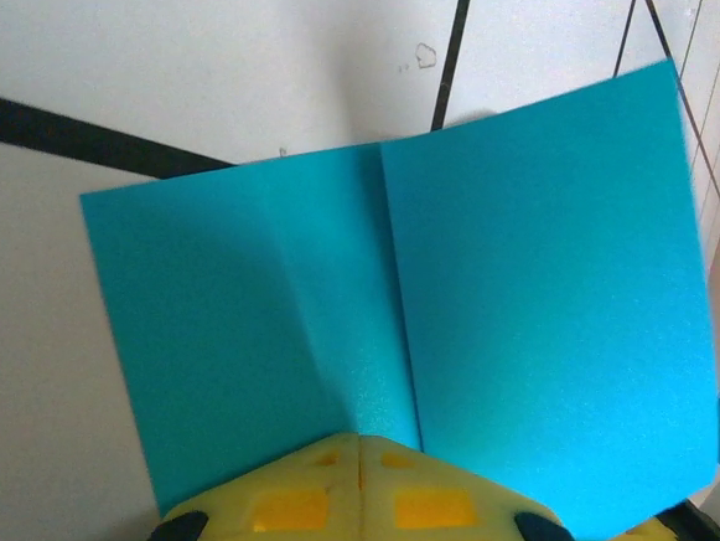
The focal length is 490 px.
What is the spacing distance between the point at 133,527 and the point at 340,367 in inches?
1.43

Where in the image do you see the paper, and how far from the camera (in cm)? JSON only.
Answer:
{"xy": [534, 304], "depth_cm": 8.1}

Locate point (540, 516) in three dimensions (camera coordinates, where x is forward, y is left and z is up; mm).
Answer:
(63, -24, -32)

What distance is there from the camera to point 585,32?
0.144 m

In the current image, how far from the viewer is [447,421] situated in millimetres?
91

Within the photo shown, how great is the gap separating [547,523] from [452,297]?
0.117ft

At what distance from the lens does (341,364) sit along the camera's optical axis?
7.9cm

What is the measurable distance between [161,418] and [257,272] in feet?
0.074

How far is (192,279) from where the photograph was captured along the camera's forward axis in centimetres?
6.1

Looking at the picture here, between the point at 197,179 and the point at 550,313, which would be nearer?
the point at 197,179

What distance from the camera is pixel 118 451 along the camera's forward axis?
0.193 feet

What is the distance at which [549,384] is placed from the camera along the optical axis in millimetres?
86

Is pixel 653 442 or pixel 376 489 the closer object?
pixel 376 489

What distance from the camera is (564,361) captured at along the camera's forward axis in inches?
3.32

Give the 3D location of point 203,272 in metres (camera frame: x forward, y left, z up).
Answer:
(0.061, 0.020, 0.000)

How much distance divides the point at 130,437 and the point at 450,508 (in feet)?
0.148

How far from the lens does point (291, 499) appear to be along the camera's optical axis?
0.070 metres
